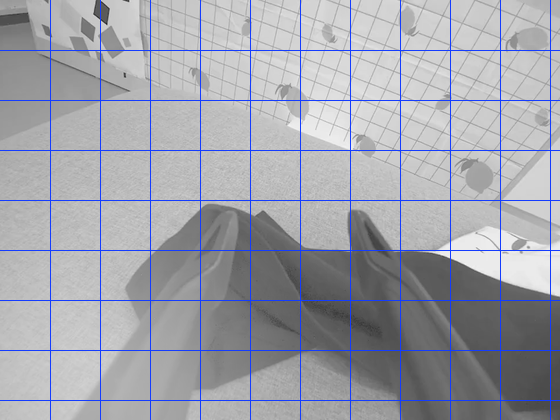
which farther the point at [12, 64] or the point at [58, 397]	the point at [12, 64]
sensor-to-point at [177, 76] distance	100.2 centimetres
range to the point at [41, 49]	113.4 centimetres
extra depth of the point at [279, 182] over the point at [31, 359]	15.7 centimetres
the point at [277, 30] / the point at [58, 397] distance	90.5 centimetres
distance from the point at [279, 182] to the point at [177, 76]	90.1 centimetres
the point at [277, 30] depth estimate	80.2 centimetres
